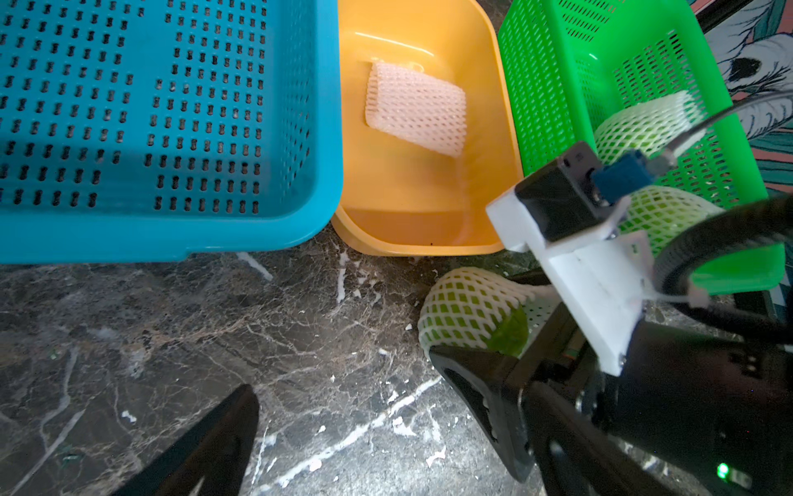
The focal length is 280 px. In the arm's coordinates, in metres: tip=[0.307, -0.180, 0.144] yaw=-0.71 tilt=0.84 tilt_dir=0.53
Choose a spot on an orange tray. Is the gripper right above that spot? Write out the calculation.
Orange tray: pixel (428, 234)
Spot straight below the gripper: (331, 364)
Offset right in the picture ≈ 0.084 m
Offset up in the picture ≈ 0.104 m
Picture right, in the arm's axes = (cos(yaw), sin(yaw)) = (cos(-0.71), sin(-0.71)) = (0.758, -0.652)
Picture up, in the arm's axes = (-sin(yaw), cos(yaw)) = (0.652, 0.758)
Move = offset right * picture right + offset up * picture up = 0.084 * (0.758, -0.652) + 0.104 * (0.652, 0.758) = (0.131, 0.024) m
Goal = tip + move = (0.307, -0.180) + (0.131, 0.024) = (0.438, -0.156) m
Distance to move = sqrt(0.131^2 + 0.024^2) = 0.133 m
Lined up (within 0.02 m)? 0.133 >= 0.02, so no
